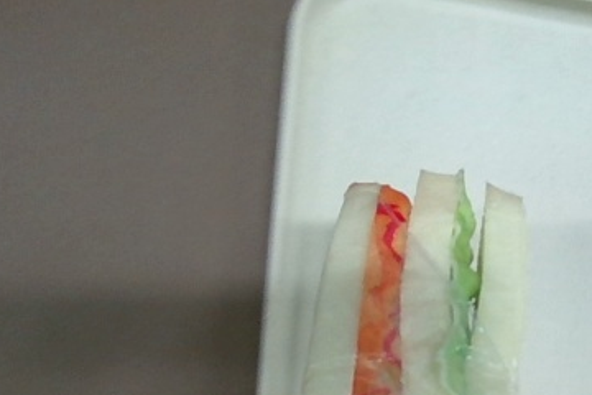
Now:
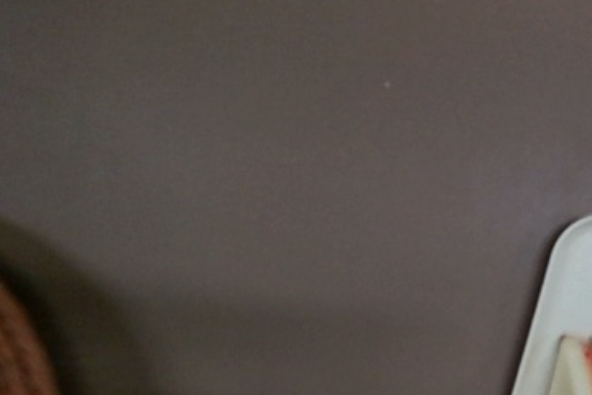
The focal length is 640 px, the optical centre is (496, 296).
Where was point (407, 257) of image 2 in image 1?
[50, 66]
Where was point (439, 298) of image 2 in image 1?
[122, 130]
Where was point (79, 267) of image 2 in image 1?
out of view
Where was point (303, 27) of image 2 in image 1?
out of view
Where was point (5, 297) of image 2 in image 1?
out of view
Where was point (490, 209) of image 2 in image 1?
out of view
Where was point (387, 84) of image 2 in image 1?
out of view
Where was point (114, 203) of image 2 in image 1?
out of view
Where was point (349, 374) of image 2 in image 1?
out of view
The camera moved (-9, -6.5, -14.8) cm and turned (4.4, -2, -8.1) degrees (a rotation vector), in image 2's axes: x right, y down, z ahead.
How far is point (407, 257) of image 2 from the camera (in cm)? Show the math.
Match in image 1: (50, 66)
Lens distortion: small
With the camera's turn undone = (50, 66) rotated by (-4.4, 2, 8.1) degrees = (125, 69)
Shift in x = 125 - 407 = -282 px
Pixels from centre = 125 - 496 = -371 px
Depth = (focal length * move right - pixels from centre * move ahead) / shift = (640 * (-9) - (-371) * (-14.8)) / (-282) = (-5760 - 5490.8) / (-282) = -11250.8 / (-282) = 39.9 cm
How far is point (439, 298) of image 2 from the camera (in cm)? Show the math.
Match in image 1: (122, 130)
Lens distortion: small
With the camera's turn undone = (122, 130) rotated by (-4.4, 2, 8.1) degrees = (181, 137)
Shift in x = 181 - 439 = -258 px
Pixels from centre = 181 - 496 = -315 px
Depth = (focal length * move right - pixels from centre * move ahead) / shift = (640 * (-9) - (-315) * (-14.8)) / (-258) = (-5760 - 4662) / (-258) = -10422 / (-258) = 40.4 cm
